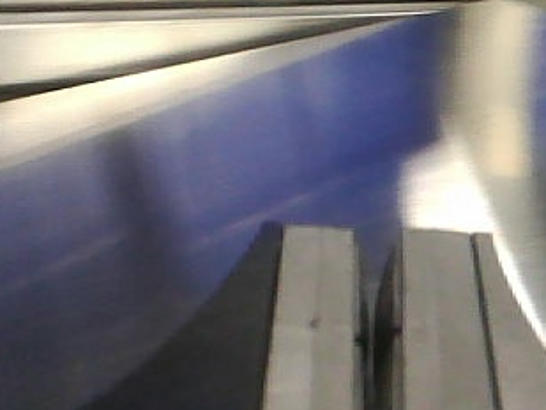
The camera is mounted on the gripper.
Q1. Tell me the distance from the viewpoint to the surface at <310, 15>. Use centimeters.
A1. It's about 64.5 centimeters away.

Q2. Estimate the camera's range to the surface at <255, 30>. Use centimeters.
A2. Close to 62.5 centimeters.

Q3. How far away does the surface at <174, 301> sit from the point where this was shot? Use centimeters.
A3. 35.2 centimeters, roughly.

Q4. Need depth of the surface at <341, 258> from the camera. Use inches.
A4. Depth: 4.1 inches.

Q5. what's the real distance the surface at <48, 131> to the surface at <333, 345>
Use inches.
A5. 17.3 inches or so.

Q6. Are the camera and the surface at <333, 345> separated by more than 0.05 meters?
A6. yes

